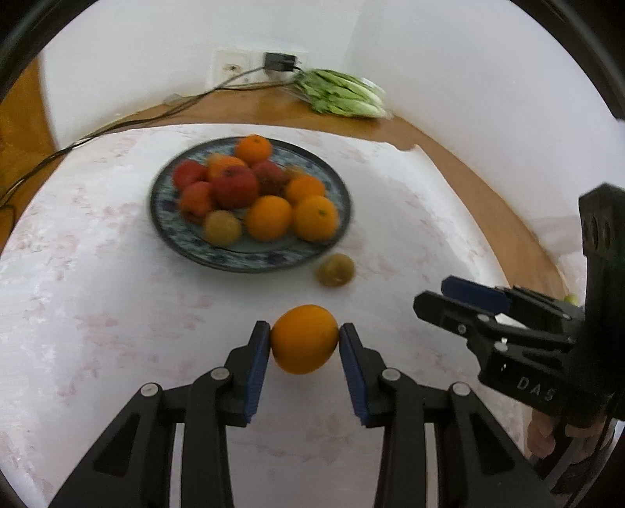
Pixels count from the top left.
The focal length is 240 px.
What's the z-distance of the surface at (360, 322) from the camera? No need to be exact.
0.17 m

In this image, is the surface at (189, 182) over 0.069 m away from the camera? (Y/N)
Y

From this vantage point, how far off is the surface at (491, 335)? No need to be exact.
0.09 m

